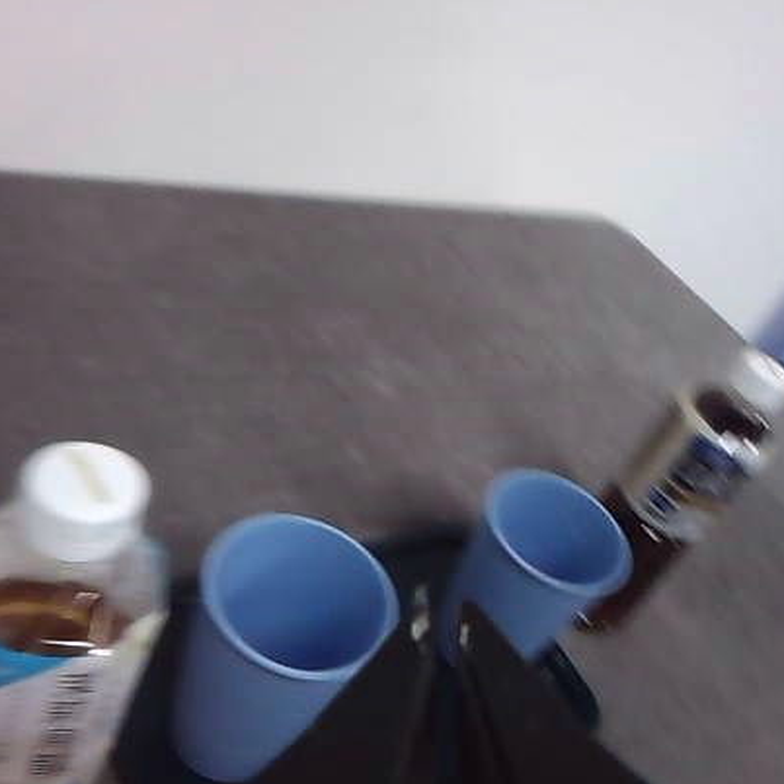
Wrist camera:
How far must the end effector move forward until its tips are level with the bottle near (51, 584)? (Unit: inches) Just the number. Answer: 4.4
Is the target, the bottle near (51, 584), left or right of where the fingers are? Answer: left
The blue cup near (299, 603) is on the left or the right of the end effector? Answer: left
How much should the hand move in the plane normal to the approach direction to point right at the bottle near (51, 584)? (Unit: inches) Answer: 4.4 to the left; 2.4 down
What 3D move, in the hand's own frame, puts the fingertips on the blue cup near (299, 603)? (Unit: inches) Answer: 2.8 to the left; 6.3 down; 10.3 forward
